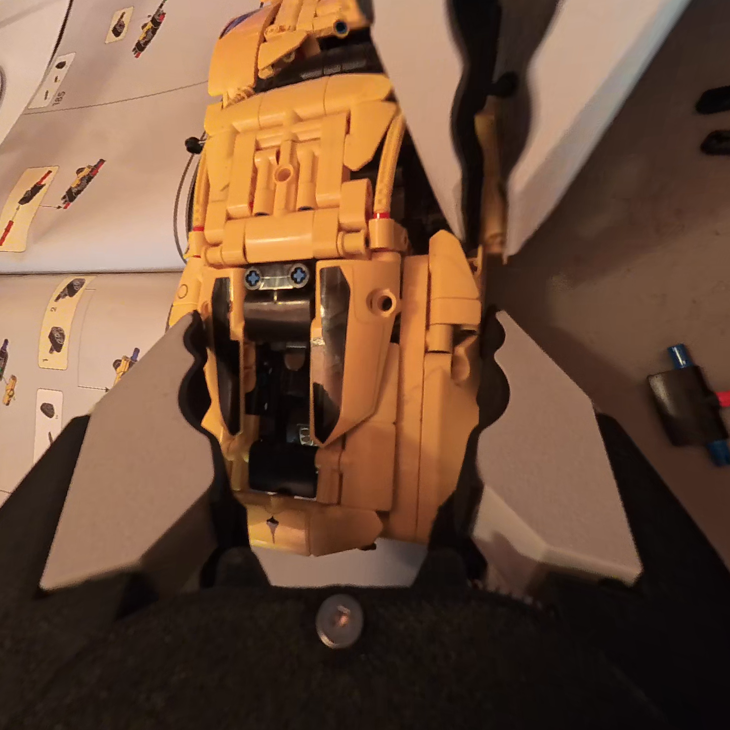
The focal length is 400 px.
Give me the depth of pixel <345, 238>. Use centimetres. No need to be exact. I'd say 11 centimetres.
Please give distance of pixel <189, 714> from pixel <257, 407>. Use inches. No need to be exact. Around 4 inches.
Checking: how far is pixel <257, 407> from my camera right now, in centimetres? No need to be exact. Estimated at 13 centimetres.
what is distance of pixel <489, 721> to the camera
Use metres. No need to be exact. About 0.04 metres.
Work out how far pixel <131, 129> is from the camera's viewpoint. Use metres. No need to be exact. I'd estimate 0.23 metres.
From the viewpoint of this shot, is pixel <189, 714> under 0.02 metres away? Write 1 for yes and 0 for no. 0
